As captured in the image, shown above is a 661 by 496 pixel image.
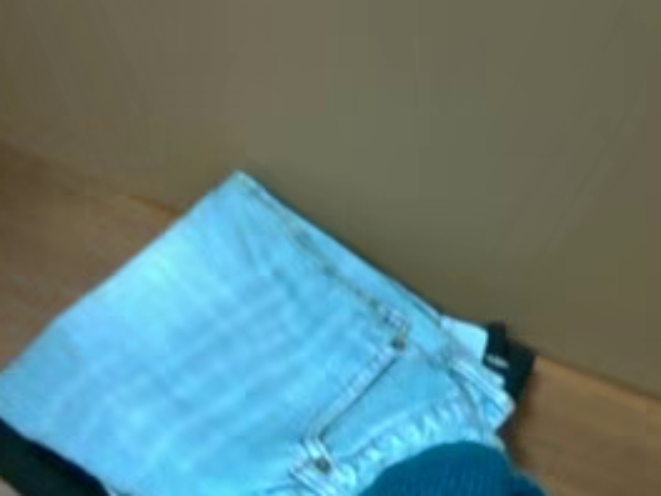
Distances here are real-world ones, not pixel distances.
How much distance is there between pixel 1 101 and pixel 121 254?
16.3 cm

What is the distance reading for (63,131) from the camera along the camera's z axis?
27.81 inches

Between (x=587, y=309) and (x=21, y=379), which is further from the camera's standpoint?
(x=587, y=309)

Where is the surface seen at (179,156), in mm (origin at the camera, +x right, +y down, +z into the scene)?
(-113, -71, 663)

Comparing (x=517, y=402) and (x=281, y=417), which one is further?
(x=517, y=402)

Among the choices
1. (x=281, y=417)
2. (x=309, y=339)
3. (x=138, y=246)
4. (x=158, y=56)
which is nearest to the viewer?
(x=281, y=417)

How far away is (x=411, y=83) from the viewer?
0.51 metres

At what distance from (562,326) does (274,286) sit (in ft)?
0.71

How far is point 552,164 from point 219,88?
9.51 inches

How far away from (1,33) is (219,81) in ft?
0.60

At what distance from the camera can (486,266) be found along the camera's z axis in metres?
0.59

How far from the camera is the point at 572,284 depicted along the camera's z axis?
564mm

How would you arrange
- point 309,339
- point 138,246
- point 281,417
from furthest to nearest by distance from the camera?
point 138,246, point 309,339, point 281,417

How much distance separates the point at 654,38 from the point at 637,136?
0.07 metres

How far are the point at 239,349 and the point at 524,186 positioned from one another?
0.21 m

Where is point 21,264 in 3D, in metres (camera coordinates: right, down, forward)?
(-0.228, 0.012, 0.670)

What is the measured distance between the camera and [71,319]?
1.837ft

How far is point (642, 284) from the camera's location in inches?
20.99

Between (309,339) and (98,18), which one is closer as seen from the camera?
(309,339)

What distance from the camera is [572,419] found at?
1.938ft

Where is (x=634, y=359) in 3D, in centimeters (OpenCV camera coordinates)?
(23.1, 8.5, 58.8)

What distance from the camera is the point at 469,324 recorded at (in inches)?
23.01

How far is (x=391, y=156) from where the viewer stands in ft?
1.84
